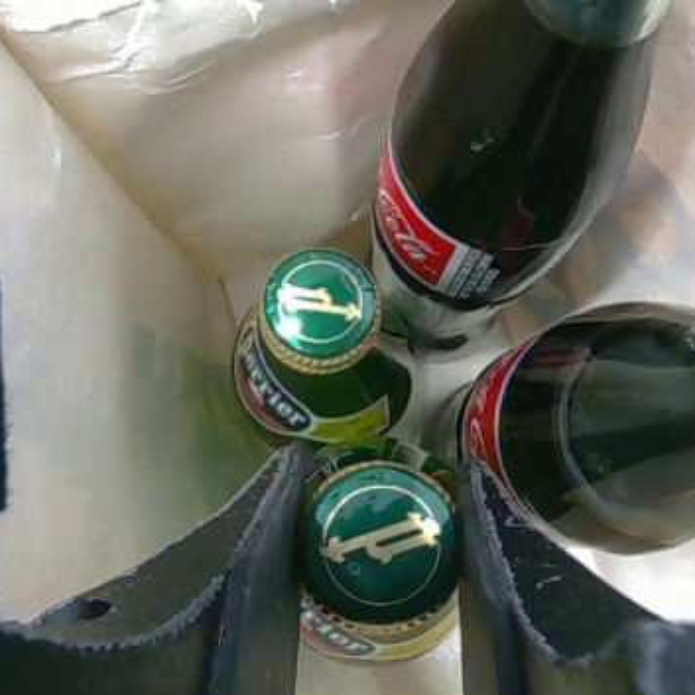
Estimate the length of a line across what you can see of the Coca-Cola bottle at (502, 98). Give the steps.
Real size: about 5.3 cm
Edge pixels: (414, 63), (632, 149)
Size in pixels = sqrt((632 - 414)^2 + (149 - 63)^2) = 234 px
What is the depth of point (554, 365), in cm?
17.6
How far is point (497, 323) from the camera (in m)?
0.357
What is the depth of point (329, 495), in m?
0.119
